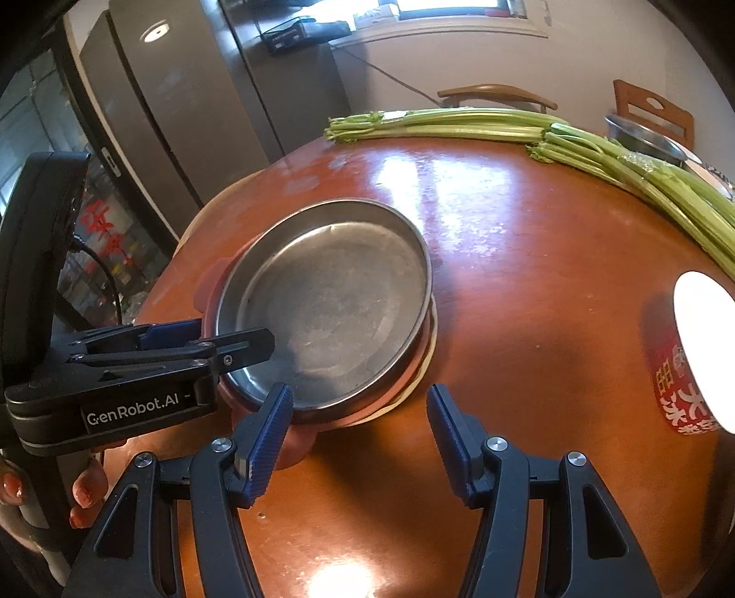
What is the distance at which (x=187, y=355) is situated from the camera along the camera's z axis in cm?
9.8

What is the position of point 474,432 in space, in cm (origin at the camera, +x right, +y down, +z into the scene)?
(3.7, 3.9, 8.2)

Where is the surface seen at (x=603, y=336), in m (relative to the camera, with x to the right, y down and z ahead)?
(0.159, 0.014, 0.136)

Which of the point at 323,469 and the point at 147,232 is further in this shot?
the point at 147,232

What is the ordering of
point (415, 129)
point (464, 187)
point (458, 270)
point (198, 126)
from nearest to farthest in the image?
point (458, 270) < point (464, 187) < point (415, 129) < point (198, 126)

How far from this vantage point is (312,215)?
19.2cm

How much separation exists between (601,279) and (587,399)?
102mm

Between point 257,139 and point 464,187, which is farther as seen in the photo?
point 257,139

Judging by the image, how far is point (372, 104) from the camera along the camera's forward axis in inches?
41.28

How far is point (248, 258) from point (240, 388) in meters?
0.094

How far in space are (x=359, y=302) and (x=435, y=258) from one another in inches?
3.25

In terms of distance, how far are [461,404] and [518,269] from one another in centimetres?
11.3

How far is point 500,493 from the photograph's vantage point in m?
0.054

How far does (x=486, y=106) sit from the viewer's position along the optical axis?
87.0 cm

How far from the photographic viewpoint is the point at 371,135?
1.360 ft

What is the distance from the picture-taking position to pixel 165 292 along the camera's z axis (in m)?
0.296

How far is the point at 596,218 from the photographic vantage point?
198mm

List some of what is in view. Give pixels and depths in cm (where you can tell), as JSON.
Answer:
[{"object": "white lid", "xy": [710, 345]}, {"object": "round steel dish", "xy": [330, 313], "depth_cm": 17.1}, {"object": "steel bowl", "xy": [643, 133]}]
